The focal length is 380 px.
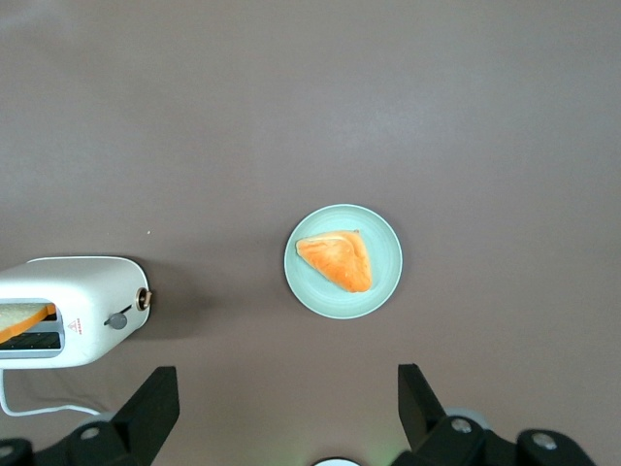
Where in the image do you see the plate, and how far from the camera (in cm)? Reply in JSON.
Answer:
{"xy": [385, 282], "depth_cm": 65.1}

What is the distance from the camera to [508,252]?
2.157 ft

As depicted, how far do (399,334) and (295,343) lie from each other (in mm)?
191

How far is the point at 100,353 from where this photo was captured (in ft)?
1.753

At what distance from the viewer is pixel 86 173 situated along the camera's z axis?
0.642 m

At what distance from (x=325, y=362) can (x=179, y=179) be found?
420mm

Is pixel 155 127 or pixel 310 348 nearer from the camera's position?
pixel 155 127

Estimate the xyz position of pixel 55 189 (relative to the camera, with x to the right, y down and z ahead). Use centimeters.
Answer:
(-45.2, -7.7, 64.6)

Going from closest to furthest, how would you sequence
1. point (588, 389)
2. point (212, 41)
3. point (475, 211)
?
point (212, 41) → point (475, 211) → point (588, 389)

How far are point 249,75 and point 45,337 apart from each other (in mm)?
503

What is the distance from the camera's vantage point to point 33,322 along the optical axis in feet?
1.650

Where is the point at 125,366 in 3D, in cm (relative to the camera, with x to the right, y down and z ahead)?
(-35.5, 24.9, 69.6)

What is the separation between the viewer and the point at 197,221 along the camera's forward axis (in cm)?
65.3

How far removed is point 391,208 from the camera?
647 millimetres

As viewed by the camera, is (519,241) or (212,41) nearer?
(212,41)

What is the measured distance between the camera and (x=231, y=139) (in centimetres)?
63.1

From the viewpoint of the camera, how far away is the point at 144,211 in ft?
2.135

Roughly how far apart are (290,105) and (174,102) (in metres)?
0.195
